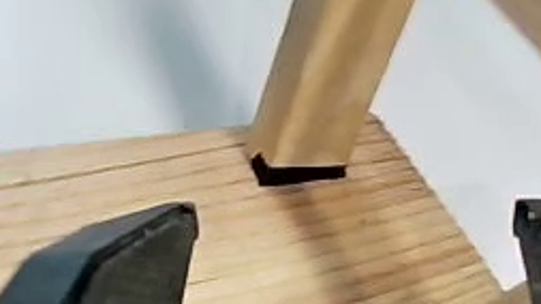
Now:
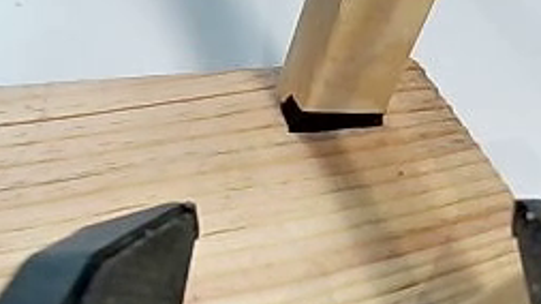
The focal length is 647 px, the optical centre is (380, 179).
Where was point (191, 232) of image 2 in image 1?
on the gripper
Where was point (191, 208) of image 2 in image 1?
on the gripper
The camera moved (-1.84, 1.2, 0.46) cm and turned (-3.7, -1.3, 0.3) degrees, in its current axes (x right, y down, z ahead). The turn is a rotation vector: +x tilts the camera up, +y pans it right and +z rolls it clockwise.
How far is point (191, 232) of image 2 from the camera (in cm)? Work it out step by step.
In image 1: it moves with the camera, so can't triangulate
Depth ≈ 10.5 cm
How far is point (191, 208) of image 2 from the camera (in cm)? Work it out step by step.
In image 1: it moves with the camera, so can't triangulate
Depth ≈ 10.6 cm
